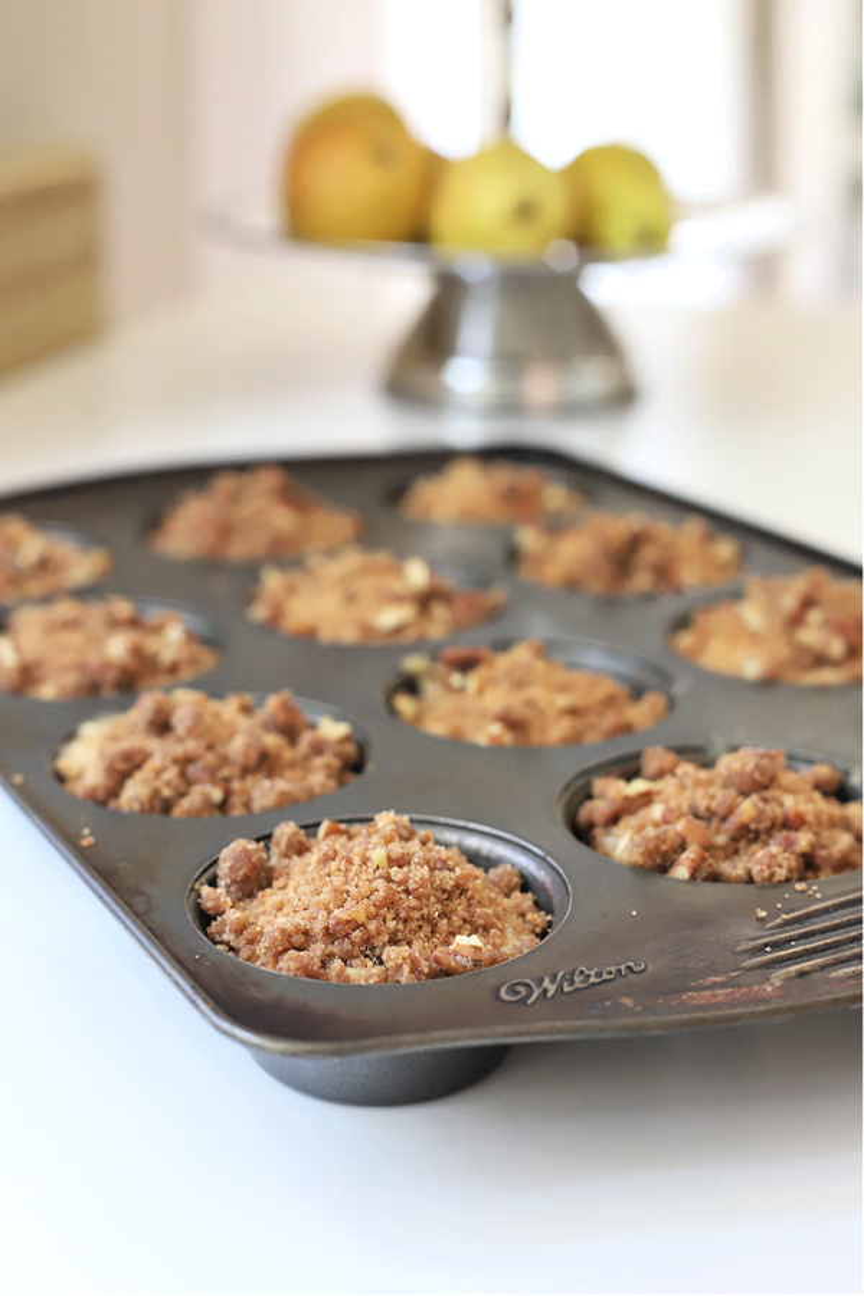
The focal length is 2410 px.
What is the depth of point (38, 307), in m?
1.34
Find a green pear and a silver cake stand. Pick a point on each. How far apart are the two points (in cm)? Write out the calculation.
Green pear: pixel (497, 203), depth ≈ 122.4 cm
Silver cake stand: pixel (483, 323), depth ≈ 126.7 cm
Difference in the image plane ≈ 5.5 cm
Depth difference = 126.7 − 122.4 = 4.3 cm
Straight-line distance = √(difference in the image plane² + depth difference²) = √(5.5² + 4.3²) = 7.0 cm
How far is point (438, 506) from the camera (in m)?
1.11
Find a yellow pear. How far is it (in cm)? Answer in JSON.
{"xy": [354, 173], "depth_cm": 123.2}
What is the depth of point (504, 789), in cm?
86.4
